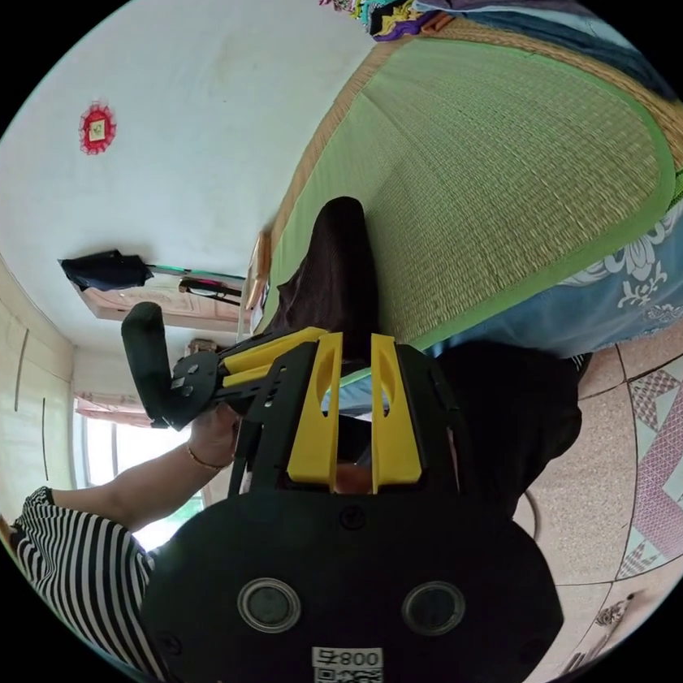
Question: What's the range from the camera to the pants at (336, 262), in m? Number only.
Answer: 0.427

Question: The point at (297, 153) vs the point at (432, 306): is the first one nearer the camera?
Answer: No.

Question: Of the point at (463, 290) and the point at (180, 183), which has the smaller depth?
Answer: point at (463, 290)

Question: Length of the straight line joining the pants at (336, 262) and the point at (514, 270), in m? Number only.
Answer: 0.308

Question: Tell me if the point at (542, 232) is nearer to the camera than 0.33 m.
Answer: Yes.

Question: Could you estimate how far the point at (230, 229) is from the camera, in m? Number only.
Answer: 1.789

